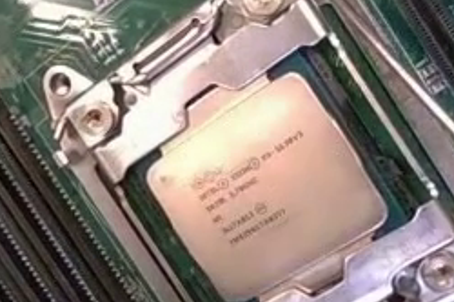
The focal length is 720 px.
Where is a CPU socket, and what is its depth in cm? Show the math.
Position in the image: (291, 201)
Edge pixels: (144, 278), (411, 91)
Apparent size = √((411 − 144)² + (278 − 91)²) = 326 px
Actual size ≈ 7.5 cm
Distance = focal length × actual size / apparent size = 720 × 7.5 / 326 = 16.6 cm
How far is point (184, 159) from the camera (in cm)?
16.2
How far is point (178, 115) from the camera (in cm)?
16.0
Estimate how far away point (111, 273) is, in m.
0.182
